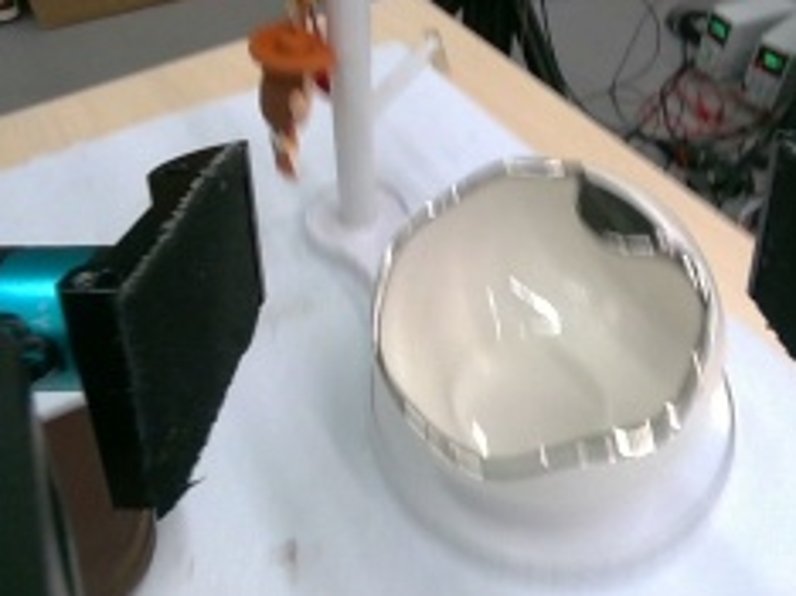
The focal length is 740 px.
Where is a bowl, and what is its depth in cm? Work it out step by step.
Position in the image: (556, 410)
Endpoints: (552, 161), (552, 570)
Size in pixels = 570 − 161 = 409 px
Actual size ≈ 15.8 cm
Depth = focal length × actual size / size in pixels = 740 × 15.8 / 409 = 28.6 cm
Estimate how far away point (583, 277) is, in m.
0.307
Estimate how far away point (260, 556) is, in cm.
29.0
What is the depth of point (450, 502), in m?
0.296
